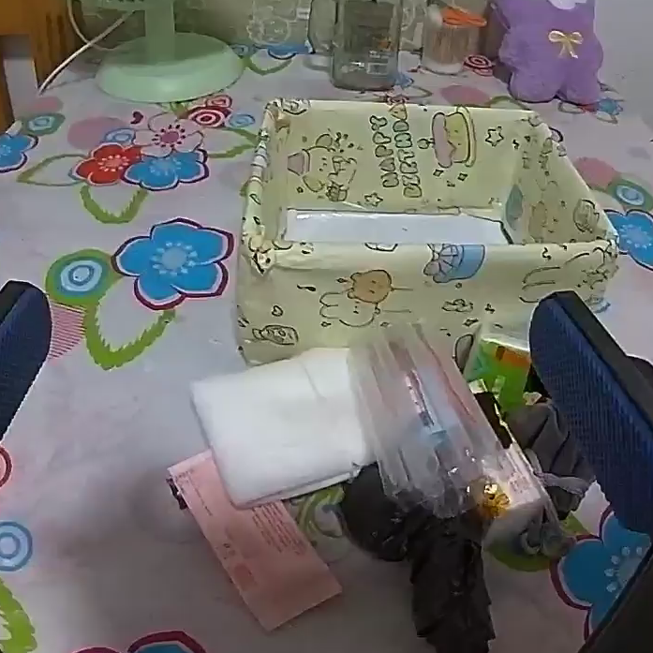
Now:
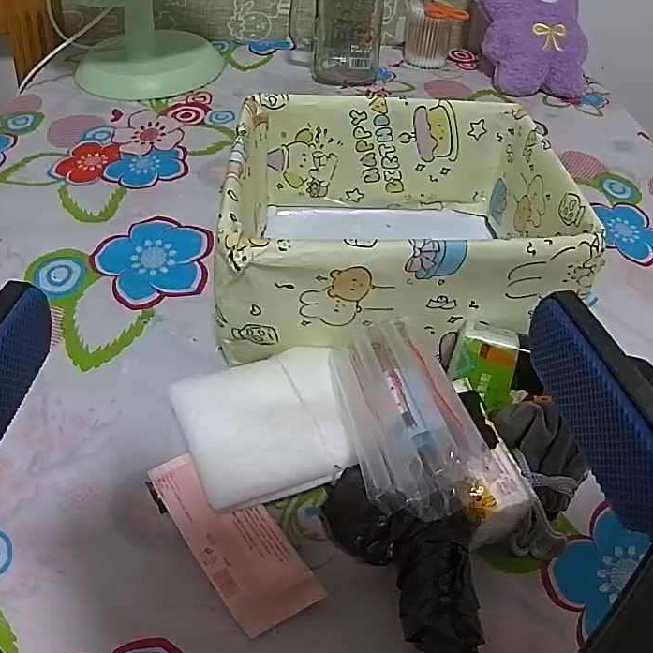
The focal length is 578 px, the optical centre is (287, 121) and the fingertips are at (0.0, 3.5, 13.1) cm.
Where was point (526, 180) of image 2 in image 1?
[542, 186]
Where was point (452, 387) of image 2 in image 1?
[467, 388]
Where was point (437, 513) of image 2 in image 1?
[452, 511]
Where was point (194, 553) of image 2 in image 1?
[213, 547]
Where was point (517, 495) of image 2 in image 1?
[529, 493]
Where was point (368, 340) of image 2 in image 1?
[386, 341]
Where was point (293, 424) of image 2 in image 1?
[312, 422]
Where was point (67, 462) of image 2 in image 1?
[89, 458]
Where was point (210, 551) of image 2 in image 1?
[228, 545]
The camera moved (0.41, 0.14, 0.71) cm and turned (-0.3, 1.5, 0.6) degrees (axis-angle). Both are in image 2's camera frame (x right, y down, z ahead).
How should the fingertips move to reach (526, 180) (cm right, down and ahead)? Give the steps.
In image 1: (542, 186)
Lens distortion: too large to triangulate
Estimated depth ≈ 34.9 cm
Right of the camera ≈ 15.4 cm
Down from the camera ≈ 3.8 cm
Offset = (right, down, depth) − fingertips = (15.4, 3.8, 34.9) − (0.0, 3.5, 13.1) = (15.4, 0.3, 21.8) cm
Between the fingers? no
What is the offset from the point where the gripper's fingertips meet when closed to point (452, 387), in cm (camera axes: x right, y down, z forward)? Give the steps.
In image 1: (467, 388)
Lens distortion: too large to triangulate
Estimated depth ≈ 22.0 cm
Right of the camera ≈ 7.0 cm
Down from the camera ≈ 11.3 cm
Offset = (right, down, depth) − fingertips = (7.0, 11.3, 22.0) − (0.0, 3.5, 13.1) = (7.0, 7.8, 8.9) cm
Between the fingers? no
